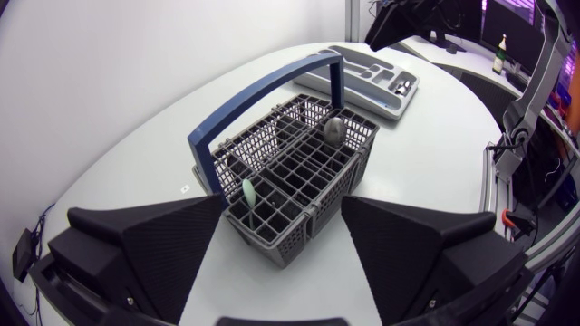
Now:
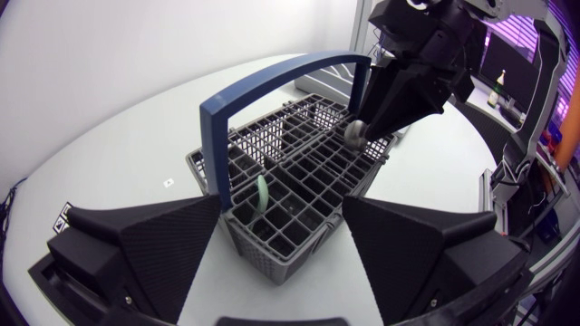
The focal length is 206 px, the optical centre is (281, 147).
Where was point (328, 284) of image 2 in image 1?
[327, 266]
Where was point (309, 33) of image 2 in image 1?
[304, 24]
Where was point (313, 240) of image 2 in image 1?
[292, 227]
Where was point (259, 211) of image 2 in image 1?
[249, 207]
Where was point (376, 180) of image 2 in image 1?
[369, 163]
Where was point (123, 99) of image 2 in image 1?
[135, 117]
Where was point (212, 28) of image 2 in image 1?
[207, 37]
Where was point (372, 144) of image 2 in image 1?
[355, 134]
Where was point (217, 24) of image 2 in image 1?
[210, 33]
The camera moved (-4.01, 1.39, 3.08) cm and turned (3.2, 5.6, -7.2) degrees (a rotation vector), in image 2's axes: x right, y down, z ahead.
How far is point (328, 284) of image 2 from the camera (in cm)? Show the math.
In image 1: (327, 266)
Lens distortion: too large to triangulate
Depth ~ 21.1 cm
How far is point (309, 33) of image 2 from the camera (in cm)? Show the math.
In image 1: (304, 24)
Lens distortion: too large to triangulate
Depth ~ 95.0 cm
